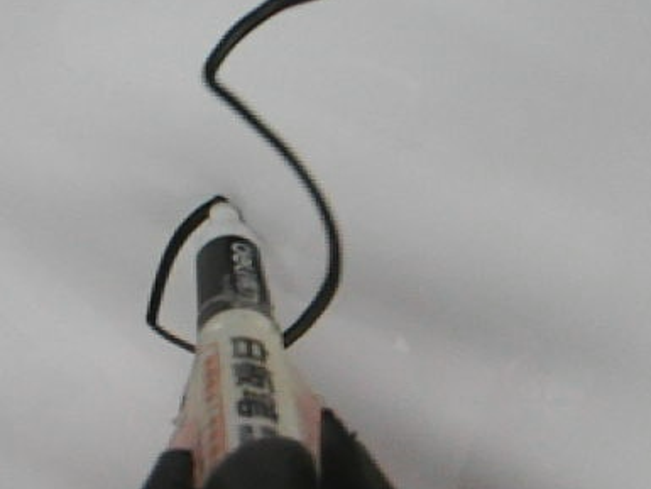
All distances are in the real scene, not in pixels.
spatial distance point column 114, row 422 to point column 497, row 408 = 126 millimeters.
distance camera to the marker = 124 millimeters.
